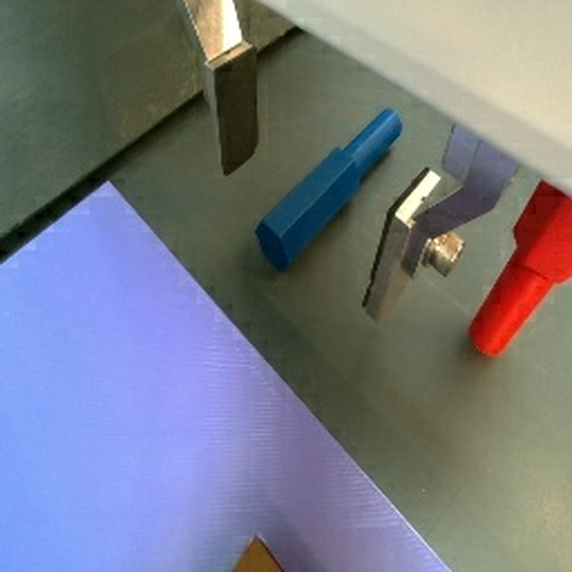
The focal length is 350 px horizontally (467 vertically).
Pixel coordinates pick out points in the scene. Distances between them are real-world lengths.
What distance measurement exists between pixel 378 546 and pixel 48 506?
0.072 meters

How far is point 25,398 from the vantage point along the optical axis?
0.087m

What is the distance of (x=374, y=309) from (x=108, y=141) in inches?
6.49

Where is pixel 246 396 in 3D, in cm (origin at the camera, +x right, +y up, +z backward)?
(-0.8, -2.0, -8.7)

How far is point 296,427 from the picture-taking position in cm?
8.3

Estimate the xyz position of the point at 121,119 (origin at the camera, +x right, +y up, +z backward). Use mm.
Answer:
(-92, 74, -202)

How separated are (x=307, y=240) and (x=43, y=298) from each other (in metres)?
0.106

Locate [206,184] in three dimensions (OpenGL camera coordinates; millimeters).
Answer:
(-41, 45, -200)

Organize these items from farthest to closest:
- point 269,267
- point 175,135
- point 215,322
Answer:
point 175,135 > point 269,267 > point 215,322

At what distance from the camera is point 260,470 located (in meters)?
0.079

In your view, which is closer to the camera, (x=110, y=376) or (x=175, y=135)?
(x=110, y=376)

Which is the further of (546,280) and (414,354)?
(414,354)

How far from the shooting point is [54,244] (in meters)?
0.110

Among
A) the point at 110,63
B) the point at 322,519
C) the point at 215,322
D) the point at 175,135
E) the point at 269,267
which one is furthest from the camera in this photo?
the point at 175,135

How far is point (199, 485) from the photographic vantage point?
7.8 centimetres

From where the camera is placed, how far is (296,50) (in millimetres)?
263

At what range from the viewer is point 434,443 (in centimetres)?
13.4

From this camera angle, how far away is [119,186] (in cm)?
20.1

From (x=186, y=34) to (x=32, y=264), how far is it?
0.534 ft

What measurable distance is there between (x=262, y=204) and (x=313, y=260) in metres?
0.040

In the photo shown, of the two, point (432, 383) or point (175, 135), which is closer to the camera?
point (432, 383)

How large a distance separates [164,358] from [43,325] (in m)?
0.037

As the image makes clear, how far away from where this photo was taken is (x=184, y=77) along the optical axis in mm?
221
